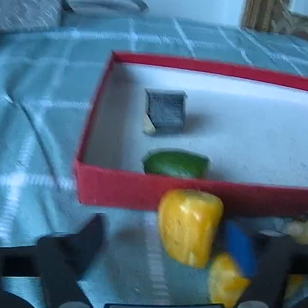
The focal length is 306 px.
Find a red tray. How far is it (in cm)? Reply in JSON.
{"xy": [250, 197], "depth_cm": 17.7}
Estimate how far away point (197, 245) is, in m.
0.141
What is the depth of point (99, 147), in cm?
22.9
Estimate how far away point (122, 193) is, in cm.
17.6
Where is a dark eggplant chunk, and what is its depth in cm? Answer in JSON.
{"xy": [165, 110], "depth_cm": 23.5}
